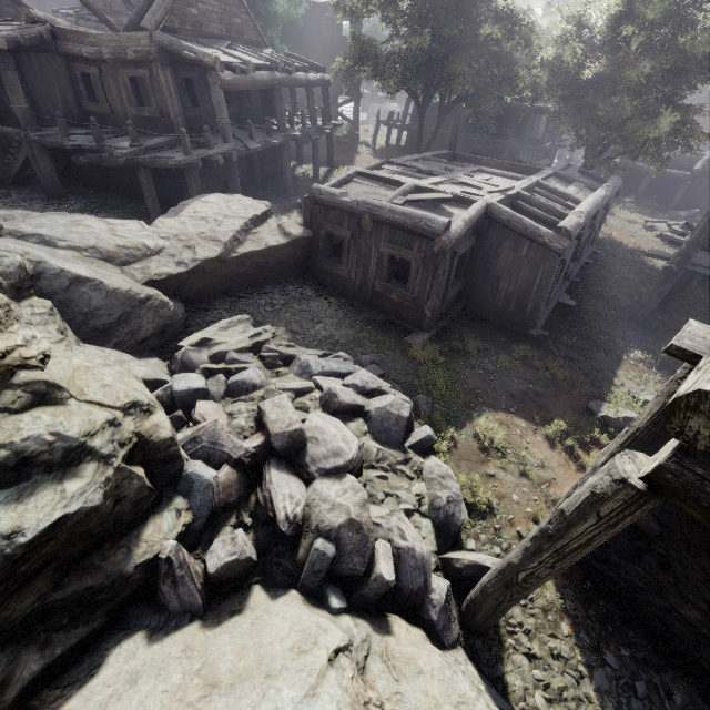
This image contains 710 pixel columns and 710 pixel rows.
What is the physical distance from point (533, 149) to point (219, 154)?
77.3ft

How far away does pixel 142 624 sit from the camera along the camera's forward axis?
13.0ft

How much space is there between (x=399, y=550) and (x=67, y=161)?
20738 mm

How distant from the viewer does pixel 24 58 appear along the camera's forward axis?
46.1 ft

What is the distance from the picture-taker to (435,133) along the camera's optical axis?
2400cm

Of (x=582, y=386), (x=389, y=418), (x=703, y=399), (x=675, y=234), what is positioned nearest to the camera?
(x=703, y=399)

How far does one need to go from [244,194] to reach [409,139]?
822 inches

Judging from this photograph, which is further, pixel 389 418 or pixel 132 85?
pixel 132 85

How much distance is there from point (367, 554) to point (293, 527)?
39.4 inches

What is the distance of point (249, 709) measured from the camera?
3.09 meters

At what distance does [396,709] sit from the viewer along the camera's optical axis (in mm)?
3512

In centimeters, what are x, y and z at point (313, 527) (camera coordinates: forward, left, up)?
(457, 54, -222)

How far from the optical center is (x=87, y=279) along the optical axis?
6703 mm

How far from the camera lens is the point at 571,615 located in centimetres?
512

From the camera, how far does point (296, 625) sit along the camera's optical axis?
393cm

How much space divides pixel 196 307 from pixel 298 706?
903 centimetres

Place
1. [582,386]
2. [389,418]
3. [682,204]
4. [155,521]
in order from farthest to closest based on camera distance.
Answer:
[682,204] > [582,386] > [389,418] > [155,521]

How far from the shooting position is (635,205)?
86.2 feet

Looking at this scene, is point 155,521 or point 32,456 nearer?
point 32,456

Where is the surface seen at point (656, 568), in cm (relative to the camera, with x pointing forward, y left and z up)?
(476, -404, -286)

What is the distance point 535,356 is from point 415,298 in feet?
12.1

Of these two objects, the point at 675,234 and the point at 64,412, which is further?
the point at 675,234

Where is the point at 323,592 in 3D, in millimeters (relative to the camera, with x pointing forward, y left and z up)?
(4316, 384, -2893)
